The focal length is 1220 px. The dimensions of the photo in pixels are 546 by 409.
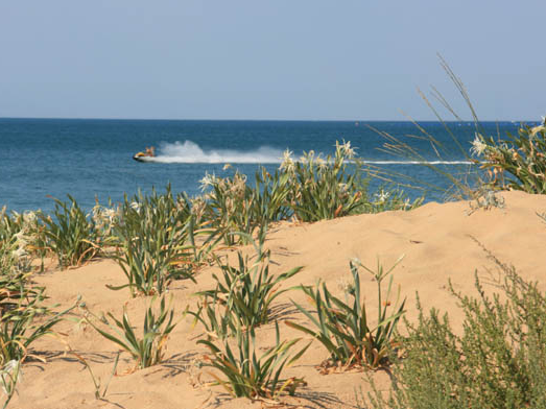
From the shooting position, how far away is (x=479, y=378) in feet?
16.3

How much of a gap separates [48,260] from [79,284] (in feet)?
8.37

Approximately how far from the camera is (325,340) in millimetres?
6713

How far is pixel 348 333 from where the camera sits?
276 inches

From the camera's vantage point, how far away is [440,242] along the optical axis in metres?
9.34

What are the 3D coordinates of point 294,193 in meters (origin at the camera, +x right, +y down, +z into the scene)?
(0.24, -0.12, 13.68)

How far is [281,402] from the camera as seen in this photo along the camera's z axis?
6.15m

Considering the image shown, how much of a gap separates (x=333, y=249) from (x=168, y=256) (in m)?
1.41

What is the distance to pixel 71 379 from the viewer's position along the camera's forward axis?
292 inches

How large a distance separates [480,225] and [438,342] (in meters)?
4.50

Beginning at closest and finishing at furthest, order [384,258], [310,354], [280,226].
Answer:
1. [310,354]
2. [384,258]
3. [280,226]

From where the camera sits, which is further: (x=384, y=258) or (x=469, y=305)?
(x=384, y=258)

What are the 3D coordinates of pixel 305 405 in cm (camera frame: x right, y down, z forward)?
(16, 100, 609)

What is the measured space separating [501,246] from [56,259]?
236 inches

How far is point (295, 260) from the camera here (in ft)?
33.9

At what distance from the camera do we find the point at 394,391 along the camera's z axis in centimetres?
611

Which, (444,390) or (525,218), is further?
(525,218)

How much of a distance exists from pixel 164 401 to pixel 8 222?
7.69m

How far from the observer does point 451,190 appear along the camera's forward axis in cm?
1289

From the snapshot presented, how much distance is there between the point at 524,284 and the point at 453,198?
6832 millimetres

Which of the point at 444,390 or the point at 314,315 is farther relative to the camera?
the point at 314,315

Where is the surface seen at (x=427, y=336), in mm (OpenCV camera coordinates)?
(682, 583, 5407)

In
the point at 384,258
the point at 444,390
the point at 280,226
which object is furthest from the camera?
the point at 280,226
